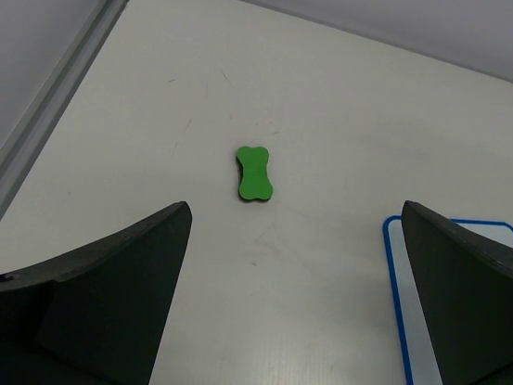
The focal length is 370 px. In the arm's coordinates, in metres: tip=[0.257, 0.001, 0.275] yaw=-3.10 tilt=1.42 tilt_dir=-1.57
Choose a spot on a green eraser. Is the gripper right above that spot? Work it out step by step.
Green eraser: at (252, 158)
Spot straight below the gripper: (237, 313)
Offset right in the picture ≈ 0.002 m
Offset up in the picture ≈ 0.179 m
Picture right, in the arm's axes = (cos(yaw), sin(yaw)) = (cos(-3.10), sin(-3.10)) = (-0.999, -0.042)
Picture up, in the arm's axes = (-sin(yaw), cos(yaw)) = (0.042, -0.999)
Move = offset right × picture right + offset up × picture up = 0.002 × (-0.999, -0.042) + 0.179 × (0.042, -0.999) = (0.006, -0.179) m
Goal = tip + move = (0.257, 0.001) + (0.006, -0.179) = (0.263, -0.178) m
Length of the move = √(0.006² + (-0.179)²) = 0.179 m
Lined up (within 0.02 m)? 0.179 ≥ 0.02, so no
